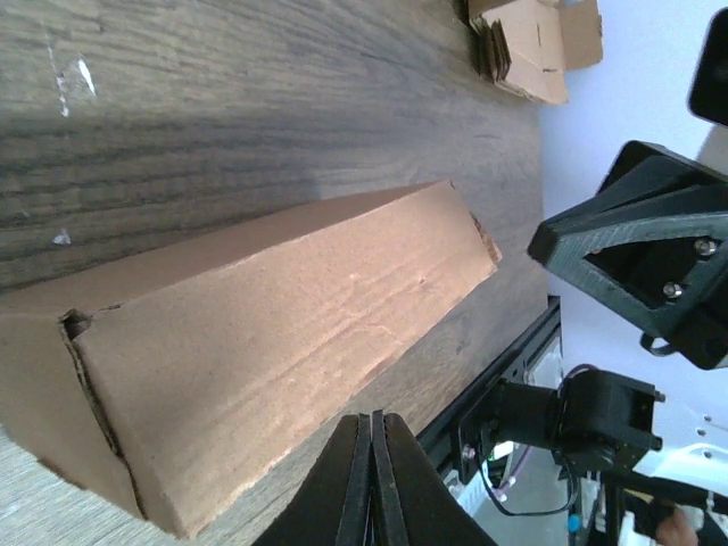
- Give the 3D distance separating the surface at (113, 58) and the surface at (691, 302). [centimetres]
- 25.9 centimetres
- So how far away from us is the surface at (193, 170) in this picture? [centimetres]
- 20.8 centimetres
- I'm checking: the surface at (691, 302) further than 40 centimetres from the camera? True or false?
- false
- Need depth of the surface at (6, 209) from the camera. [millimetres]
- 151 millimetres
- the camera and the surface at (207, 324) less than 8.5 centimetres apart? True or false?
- false
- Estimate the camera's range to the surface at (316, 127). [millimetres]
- 274 millimetres
